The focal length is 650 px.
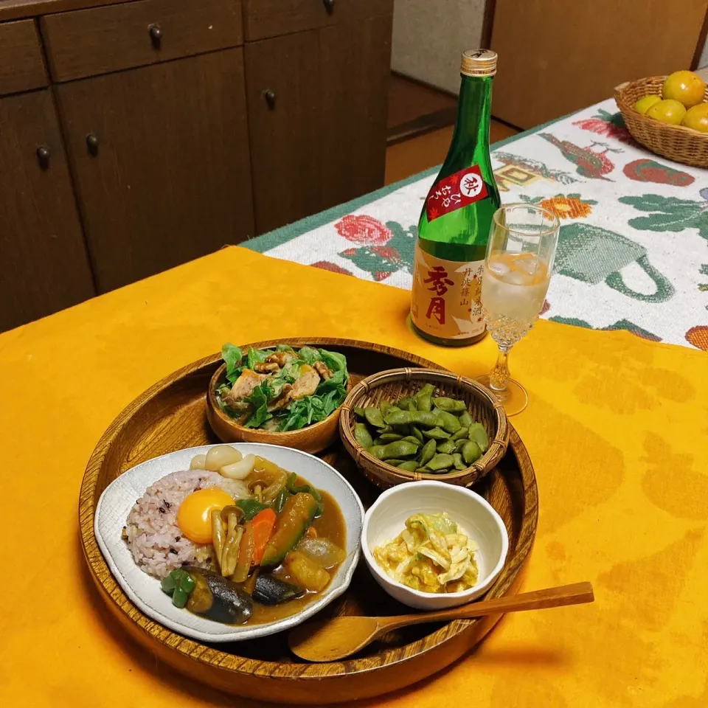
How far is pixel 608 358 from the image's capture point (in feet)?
3.40

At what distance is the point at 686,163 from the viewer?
1.63 m

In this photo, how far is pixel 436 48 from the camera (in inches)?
165

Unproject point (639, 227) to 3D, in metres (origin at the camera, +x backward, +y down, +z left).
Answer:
(-1.41, -0.27, -0.62)

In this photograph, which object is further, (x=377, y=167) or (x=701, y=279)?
(x=377, y=167)

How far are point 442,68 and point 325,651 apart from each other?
4.23 metres

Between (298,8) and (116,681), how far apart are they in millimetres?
2155

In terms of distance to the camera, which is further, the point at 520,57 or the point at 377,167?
the point at 520,57

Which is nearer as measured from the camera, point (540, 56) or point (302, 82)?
point (302, 82)

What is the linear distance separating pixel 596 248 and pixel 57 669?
1182mm

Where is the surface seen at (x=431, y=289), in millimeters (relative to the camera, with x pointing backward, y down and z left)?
(-999, -99, -120)

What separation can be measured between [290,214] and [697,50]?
82.4 inches

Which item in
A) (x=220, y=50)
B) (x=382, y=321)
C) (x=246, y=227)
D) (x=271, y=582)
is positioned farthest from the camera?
(x=246, y=227)

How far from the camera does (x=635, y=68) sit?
10.8ft

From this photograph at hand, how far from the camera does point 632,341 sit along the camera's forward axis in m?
1.06

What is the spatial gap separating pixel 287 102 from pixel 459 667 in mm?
2133

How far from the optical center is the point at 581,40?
3.49 m

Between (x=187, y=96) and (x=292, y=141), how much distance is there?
481 millimetres

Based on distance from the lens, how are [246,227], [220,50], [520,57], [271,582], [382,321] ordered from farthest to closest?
[520,57]
[246,227]
[220,50]
[382,321]
[271,582]

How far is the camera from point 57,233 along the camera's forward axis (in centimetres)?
200

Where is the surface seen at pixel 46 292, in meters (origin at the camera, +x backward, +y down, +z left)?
(-2.09, -0.20, 0.99)

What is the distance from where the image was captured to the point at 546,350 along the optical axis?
1.06 metres

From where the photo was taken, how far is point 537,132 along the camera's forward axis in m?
1.82
